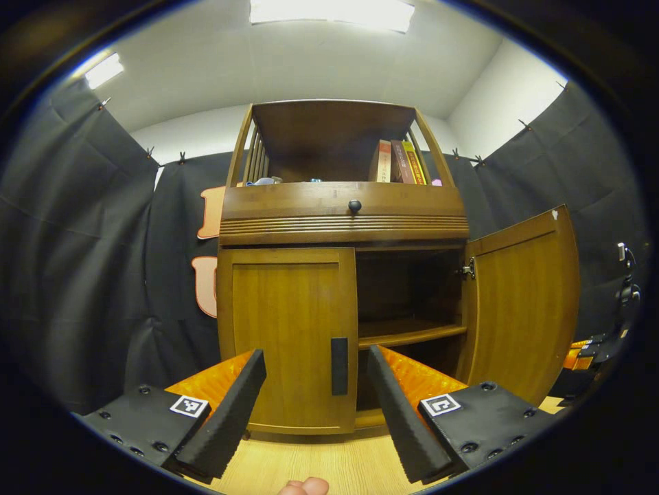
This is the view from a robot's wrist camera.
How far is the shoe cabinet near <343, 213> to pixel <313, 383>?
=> Looks like 409 mm.
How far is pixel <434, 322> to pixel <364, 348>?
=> Looks like 287 mm.
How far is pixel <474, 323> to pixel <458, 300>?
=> Looks like 94 mm.
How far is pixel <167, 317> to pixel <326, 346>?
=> Looks like 824 mm.
